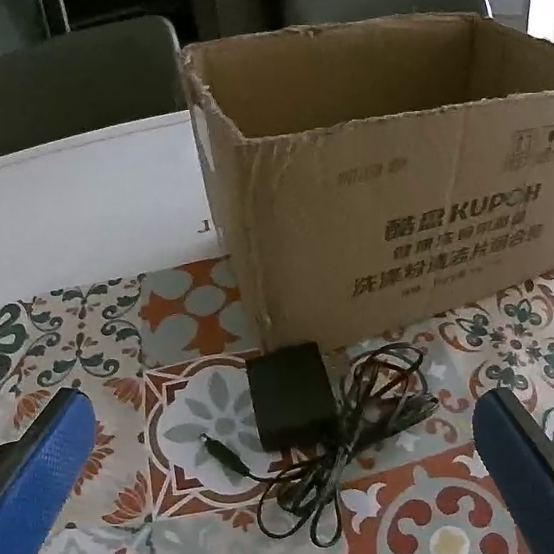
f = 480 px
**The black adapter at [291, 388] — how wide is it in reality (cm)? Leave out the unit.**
4.1

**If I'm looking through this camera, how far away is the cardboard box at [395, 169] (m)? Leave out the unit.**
0.206

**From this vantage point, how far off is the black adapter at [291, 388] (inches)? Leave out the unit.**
9.5

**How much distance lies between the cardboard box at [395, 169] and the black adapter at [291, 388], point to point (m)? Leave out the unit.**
0.120

